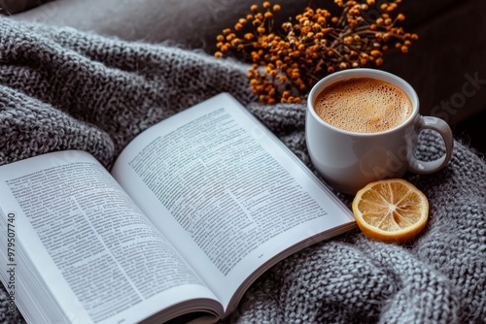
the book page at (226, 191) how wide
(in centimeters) 12.0 centimeters wide.
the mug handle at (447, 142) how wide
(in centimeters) 2.8 centimeters wide.
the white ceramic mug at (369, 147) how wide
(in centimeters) 8.7 centimeters wide.
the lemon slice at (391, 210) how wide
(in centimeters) 5.7 centimeters wide.
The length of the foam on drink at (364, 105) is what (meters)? It measures roughly 0.076 meters.
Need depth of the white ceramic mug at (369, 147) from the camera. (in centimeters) The camera is 71.3 centimeters from the white ceramic mug at (369, 147).
